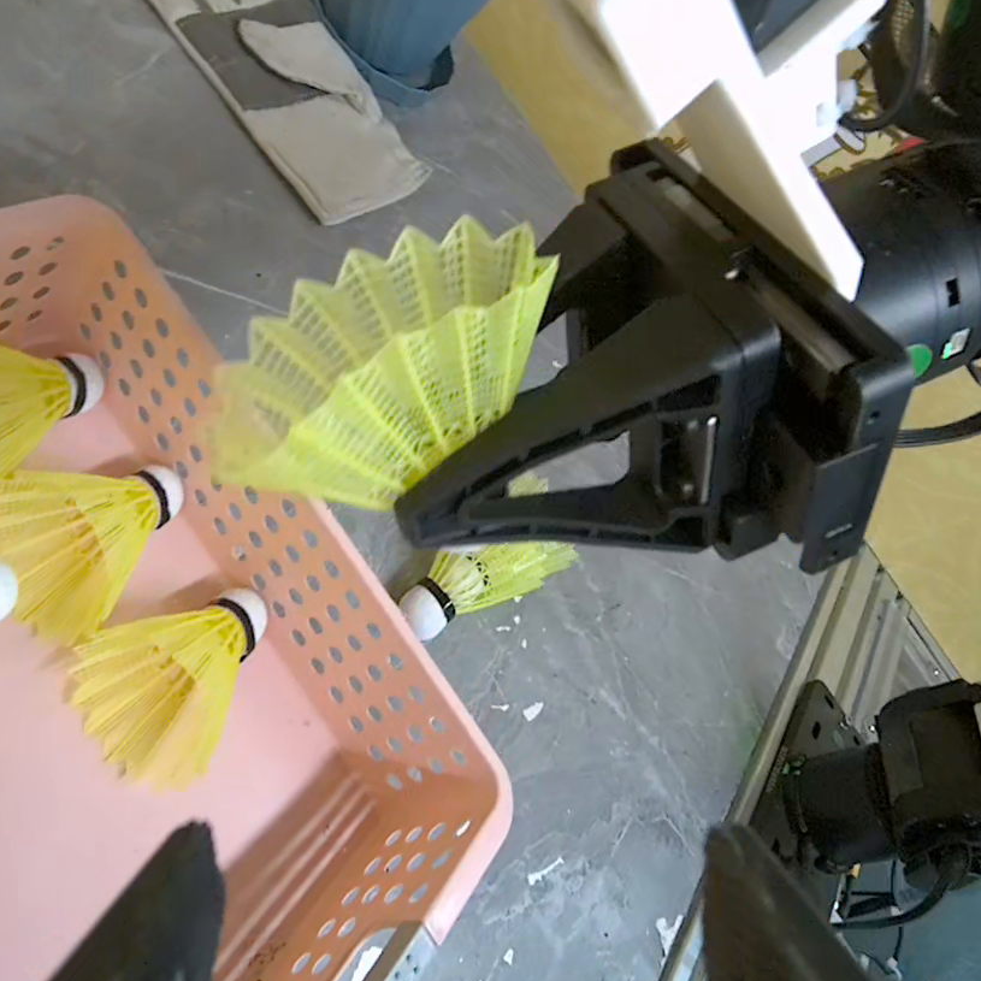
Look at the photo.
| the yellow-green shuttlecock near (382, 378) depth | 15.1 centimetres |
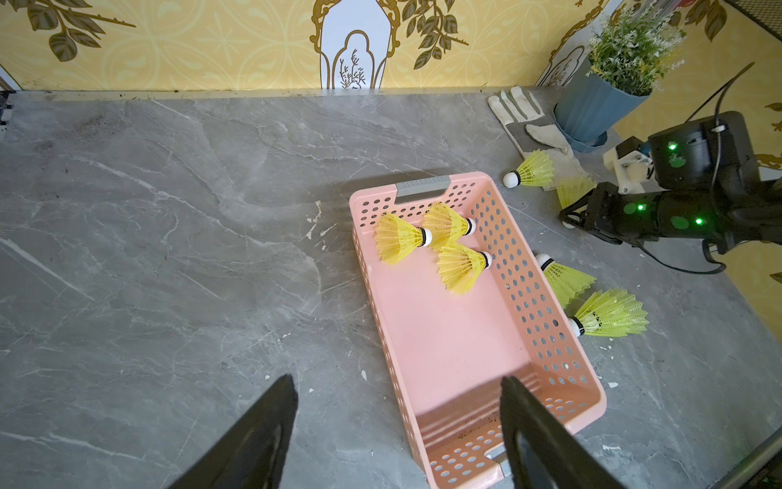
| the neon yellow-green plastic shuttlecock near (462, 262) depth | 37.8 centimetres |
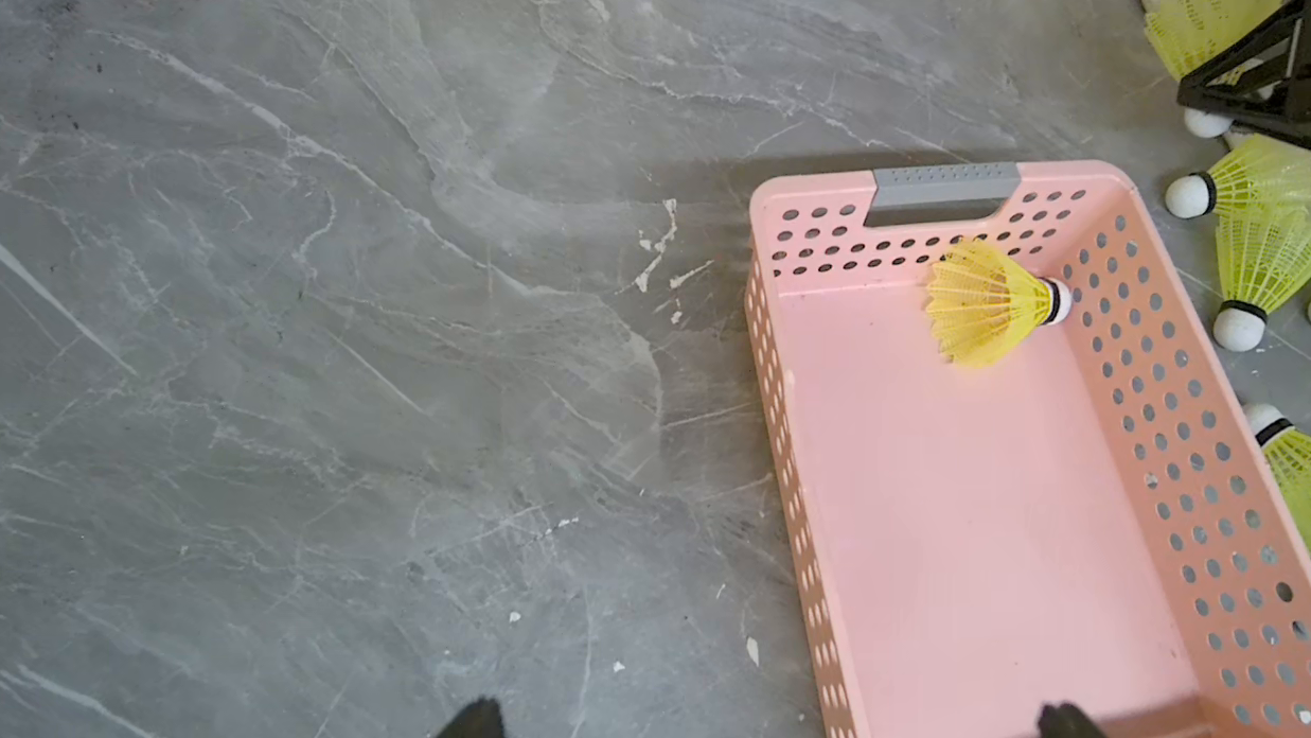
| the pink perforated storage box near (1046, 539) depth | 37.1 centimetres |
